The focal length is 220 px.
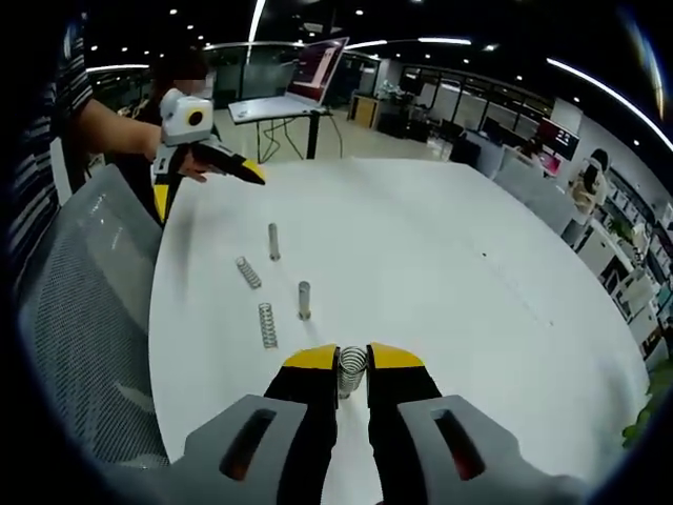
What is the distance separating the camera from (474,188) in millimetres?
717

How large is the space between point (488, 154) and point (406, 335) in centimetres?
461.5

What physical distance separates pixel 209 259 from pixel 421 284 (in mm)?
321

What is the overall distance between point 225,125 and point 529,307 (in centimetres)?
477.0

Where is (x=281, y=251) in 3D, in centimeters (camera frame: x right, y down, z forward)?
(-9.6, 0.5, 32.7)

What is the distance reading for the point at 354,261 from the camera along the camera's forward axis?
33.6 centimetres

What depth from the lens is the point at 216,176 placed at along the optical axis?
48.8cm

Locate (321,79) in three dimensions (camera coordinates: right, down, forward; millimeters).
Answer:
(-70, -498, 516)

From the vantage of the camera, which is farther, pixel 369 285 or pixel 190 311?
pixel 369 285

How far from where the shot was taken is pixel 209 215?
366mm

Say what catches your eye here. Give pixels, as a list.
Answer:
- grey mesh chair (84, 315)

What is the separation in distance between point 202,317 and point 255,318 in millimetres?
69

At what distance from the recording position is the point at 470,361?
0.227m

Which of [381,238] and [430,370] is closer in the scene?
[430,370]

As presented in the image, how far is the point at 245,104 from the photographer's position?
1.957 feet

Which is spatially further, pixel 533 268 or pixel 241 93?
pixel 241 93

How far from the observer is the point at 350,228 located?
0.396 metres

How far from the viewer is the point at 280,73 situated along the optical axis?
3774mm
